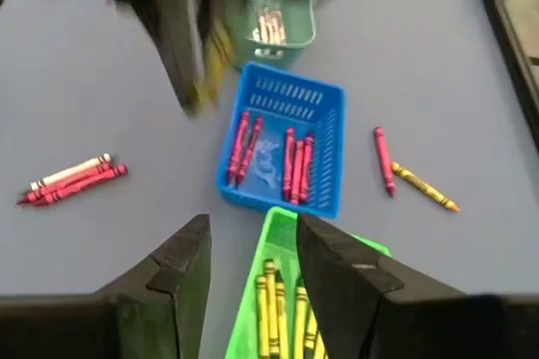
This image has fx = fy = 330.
Compared with the spot now at the image centre, does the yellow crayon seen at (404, 174) slip out of the picture later or earlier when the camera turns right?

later

If the yellow crayon seen at (404, 174) slid sideways at a constant speed, which way, left or right, would get it out of the photo sooner?

right

